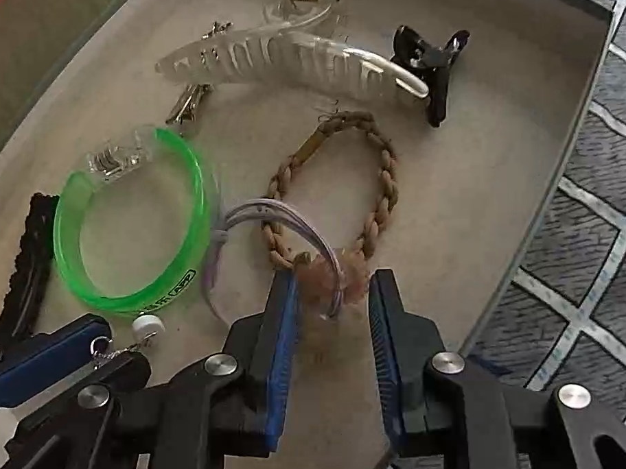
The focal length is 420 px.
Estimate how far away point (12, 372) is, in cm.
10.1
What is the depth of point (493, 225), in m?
0.133
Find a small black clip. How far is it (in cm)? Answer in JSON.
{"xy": [431, 62], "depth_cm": 14.2}
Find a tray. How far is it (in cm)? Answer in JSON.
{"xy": [477, 179], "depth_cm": 14.0}
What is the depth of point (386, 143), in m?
0.147
